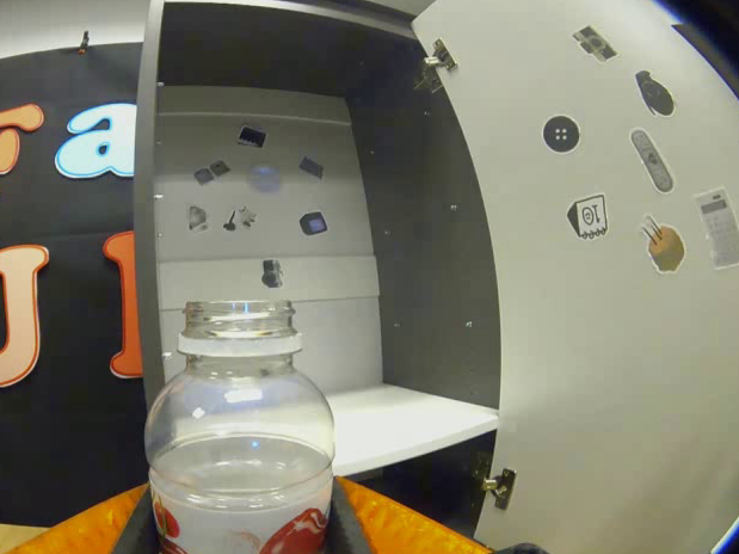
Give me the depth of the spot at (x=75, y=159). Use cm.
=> 58.4 cm
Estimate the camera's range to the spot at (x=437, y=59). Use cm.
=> 45.3 cm
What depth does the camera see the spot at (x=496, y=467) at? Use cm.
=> 37.8 cm
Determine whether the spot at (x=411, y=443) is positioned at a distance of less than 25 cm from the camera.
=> Nope
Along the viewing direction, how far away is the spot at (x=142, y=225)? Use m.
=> 0.233 m
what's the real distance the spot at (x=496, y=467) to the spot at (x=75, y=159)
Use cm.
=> 93.6 cm
